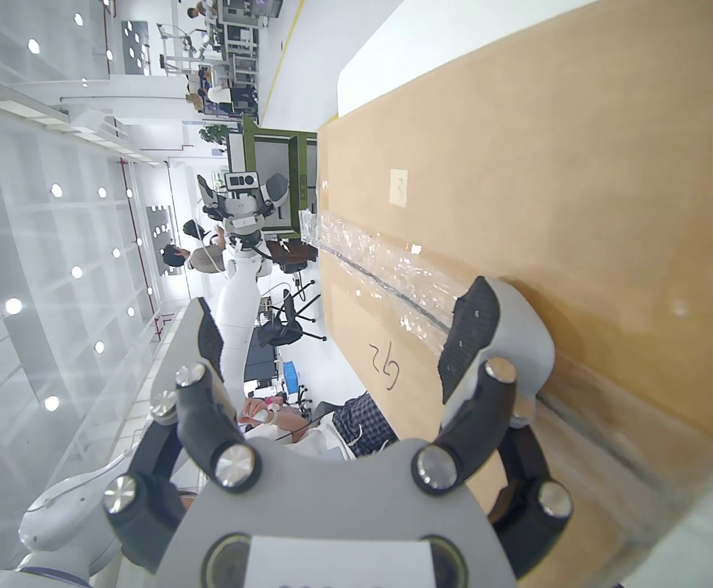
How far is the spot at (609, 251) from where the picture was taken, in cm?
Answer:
7.2 cm
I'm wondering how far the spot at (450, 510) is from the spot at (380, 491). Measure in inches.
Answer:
0.6 in
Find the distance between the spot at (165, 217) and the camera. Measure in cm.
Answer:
592.3 cm
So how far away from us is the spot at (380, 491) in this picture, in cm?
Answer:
5.4 cm
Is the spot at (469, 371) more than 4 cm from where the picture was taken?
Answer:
yes
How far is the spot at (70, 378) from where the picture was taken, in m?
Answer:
3.805 m
